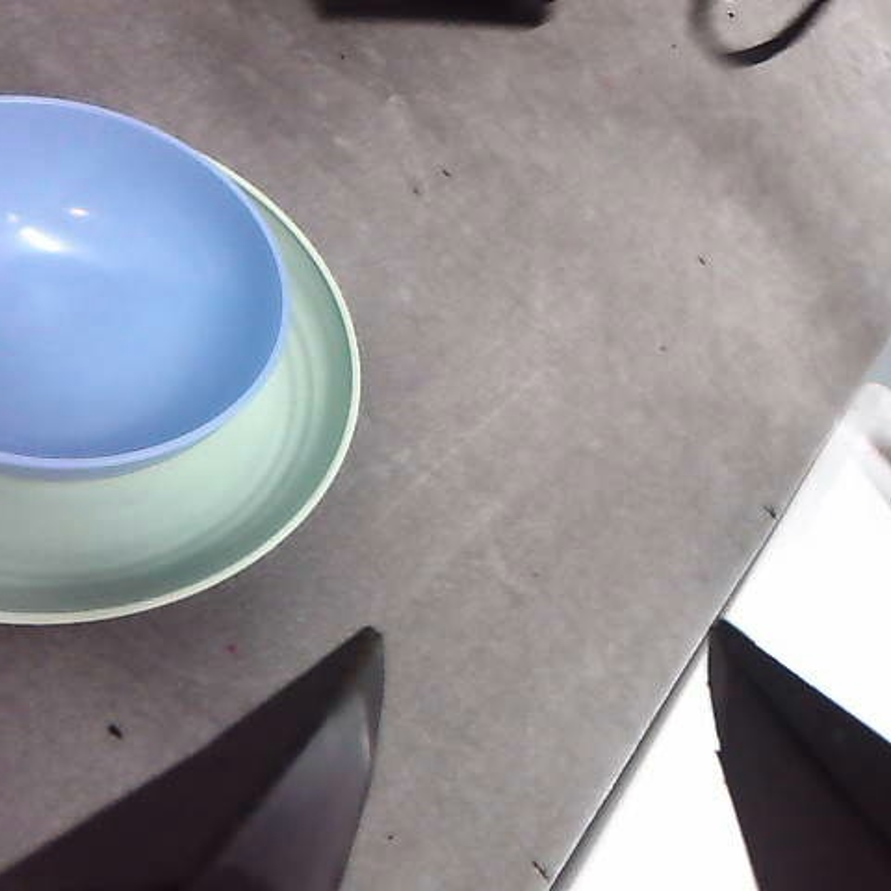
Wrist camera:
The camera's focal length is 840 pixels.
The gripper should point straight at the bowl located at [116, 305]. How far must it move in each in-plane direction? (in centimeters) left: 15.1 cm / up: 1.4 cm
how far r the fingers from the plate located at [41, 552]
(in centimeters) 20.0 cm
How far must the end effector move forward until its tips are level with the bowl located at [116, 305]? (in centimeters) 18.7 cm
